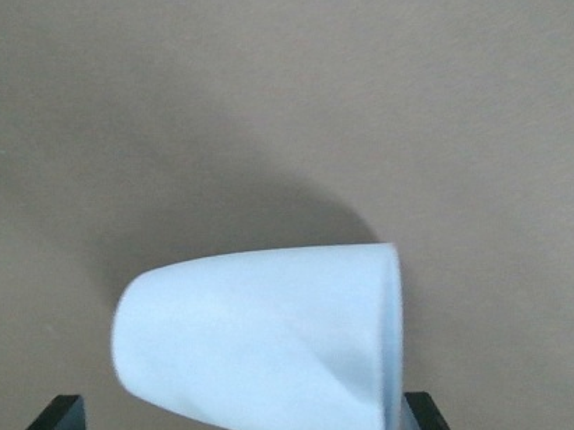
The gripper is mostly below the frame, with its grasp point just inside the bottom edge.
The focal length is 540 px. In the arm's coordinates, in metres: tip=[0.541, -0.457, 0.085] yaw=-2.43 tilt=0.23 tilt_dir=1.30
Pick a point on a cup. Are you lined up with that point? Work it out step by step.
Cup: at (260, 351)
Spot straight below the gripper: (257, 399)
Offset right in the image: about 0.002 m
Offset up in the image: about 0.017 m
Image right, in the arm's axes = (cos(yaw), sin(yaw)) = (cos(-2.43), sin(-2.43)) = (-0.757, -0.653)
Image up, in the arm's axes = (-sin(yaw), cos(yaw)) = (0.653, -0.757)
Move = offset right * image right + offset up * image up = 0.002 * (-0.757, -0.653) + 0.017 * (0.653, -0.757) = (0.010, -0.014) m
New position = tip + move = (0.541, -0.457) + (0.010, -0.014) = (0.551, -0.471) m
Length of the move = sqrt(0.010^2 + (-0.014)^2) = 0.017 m
Lined up (within 0.02 m)? 0.017 < 0.02, so yes
